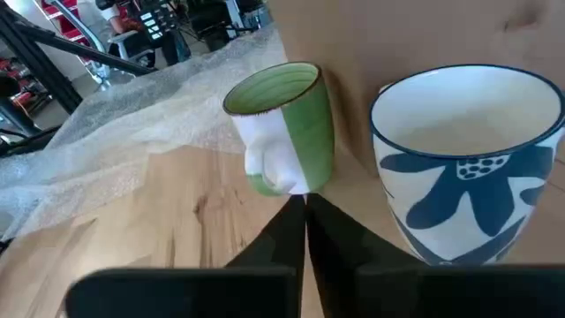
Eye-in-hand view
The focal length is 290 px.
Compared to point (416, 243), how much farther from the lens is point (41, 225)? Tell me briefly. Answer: Roughly 223 millimeters farther from the camera.
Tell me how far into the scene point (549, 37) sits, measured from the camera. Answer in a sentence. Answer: It's 222 millimeters away.
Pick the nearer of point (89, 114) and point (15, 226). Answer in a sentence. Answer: The nearer one is point (15, 226).
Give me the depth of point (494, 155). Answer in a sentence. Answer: The depth is 108 millimeters.
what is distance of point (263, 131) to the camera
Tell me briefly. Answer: 211 millimeters from the camera.
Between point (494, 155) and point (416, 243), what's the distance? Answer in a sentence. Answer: It comes to 80 millimeters.
